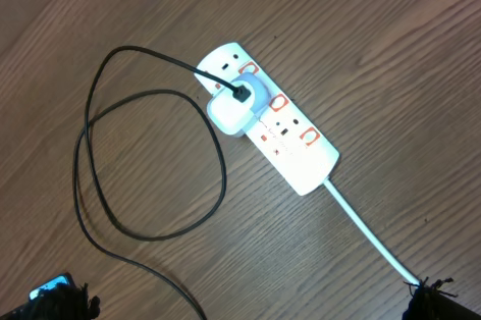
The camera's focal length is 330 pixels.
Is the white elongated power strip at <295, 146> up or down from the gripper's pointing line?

Down

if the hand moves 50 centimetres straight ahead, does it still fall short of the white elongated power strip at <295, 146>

No

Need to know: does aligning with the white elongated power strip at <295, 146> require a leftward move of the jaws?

No

